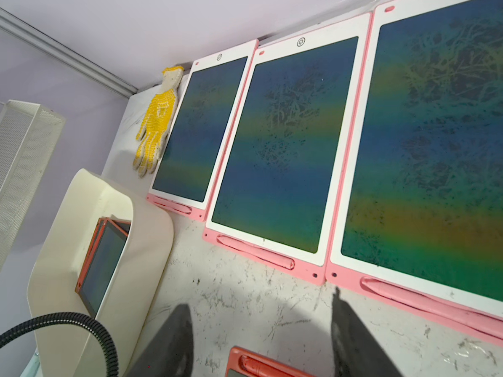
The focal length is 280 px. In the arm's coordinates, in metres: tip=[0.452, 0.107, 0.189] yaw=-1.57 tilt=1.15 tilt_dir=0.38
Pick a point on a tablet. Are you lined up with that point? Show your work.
Tablet: at (182, 184)
Where the gripper would land if lowered straight down: (405, 333)
Error right in the picture ≈ -0.296 m
Error up in the picture ≈ 0.199 m
Picture right, in the arm's axes = (cos(yaw), sin(yaw)) = (cos(-1.57), sin(-1.57)) = (0.001, -1.000)
Picture up, in the arm's axes = (-sin(yaw), cos(yaw)) = (1.000, 0.001)
Move = error right × picture right + error up × picture up = -0.296 × (0.001, -1.000) + 0.199 × (1.000, 0.001) = (0.199, 0.296) m
Goal = tip + move = (0.452, 0.107) + (0.199, 0.296) = (0.651, 0.403) m
Distance to move = √(0.199² + 0.296²) = 0.357 m
Lined up (within 0.02 m)? 0.357 ≥ 0.02, so no
